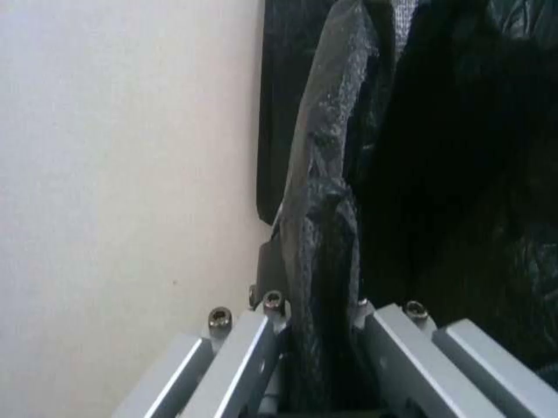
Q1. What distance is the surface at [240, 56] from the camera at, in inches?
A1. 12.9

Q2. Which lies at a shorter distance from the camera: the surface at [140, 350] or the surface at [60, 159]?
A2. surface at [60, 159]

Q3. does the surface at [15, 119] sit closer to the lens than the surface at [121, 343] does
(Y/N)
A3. Y

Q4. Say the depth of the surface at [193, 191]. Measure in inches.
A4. 14.5

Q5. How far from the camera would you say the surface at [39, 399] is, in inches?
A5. 16.2

